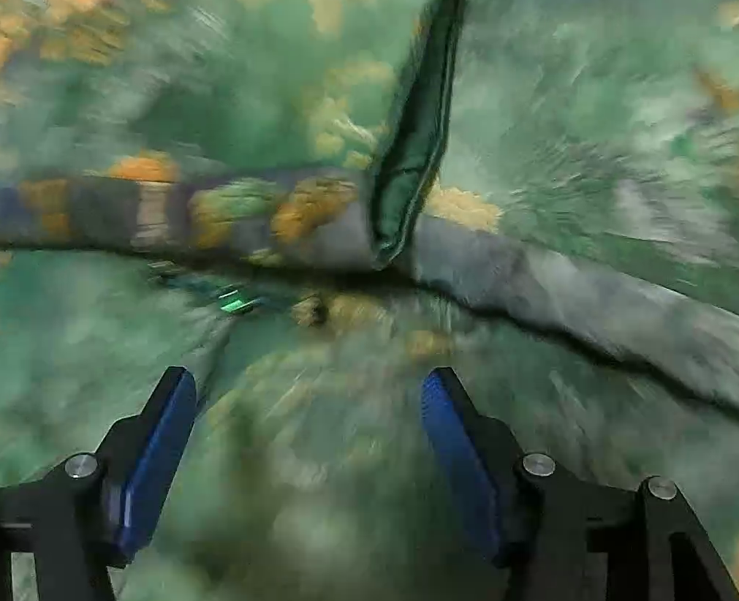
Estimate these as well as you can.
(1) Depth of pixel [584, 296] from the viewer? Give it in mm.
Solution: 115 millimetres.
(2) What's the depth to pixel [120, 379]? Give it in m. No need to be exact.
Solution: 0.15 metres.
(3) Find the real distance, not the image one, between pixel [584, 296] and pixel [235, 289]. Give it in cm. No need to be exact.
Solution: 12 centimetres.
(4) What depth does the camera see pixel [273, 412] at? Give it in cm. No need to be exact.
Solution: 14 centimetres.
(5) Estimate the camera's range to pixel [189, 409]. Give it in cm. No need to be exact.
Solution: 10 centimetres.
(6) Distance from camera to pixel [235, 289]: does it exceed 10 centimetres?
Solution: Yes.
